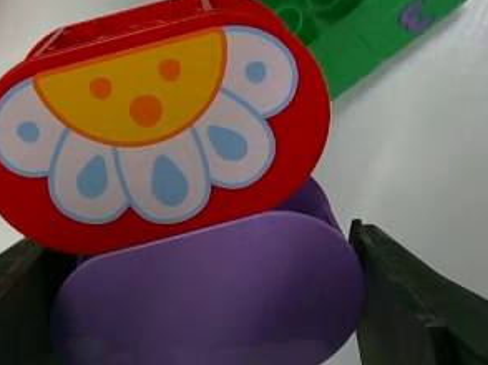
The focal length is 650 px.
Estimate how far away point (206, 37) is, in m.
0.11
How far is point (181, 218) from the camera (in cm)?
11.9
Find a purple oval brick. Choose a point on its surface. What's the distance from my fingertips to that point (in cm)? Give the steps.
Where the fingertips would meet: pixel (212, 236), depth: about 14.9 cm
Purple oval brick: pixel (238, 304), depth: about 12.5 cm
Forward = object depth - fingertip depth = 12.5 - 14.9 = -2.4 cm
Right of the fingertips: about 0.6 cm
Down from the fingertips: about 1.0 cm
Straight-line distance = sqrt(forward^2 + right^2 + down^2) = sqrt((-2.4)^2 + 0.6^2 + 1.0^2) = 2.7 cm
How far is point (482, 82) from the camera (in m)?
0.22
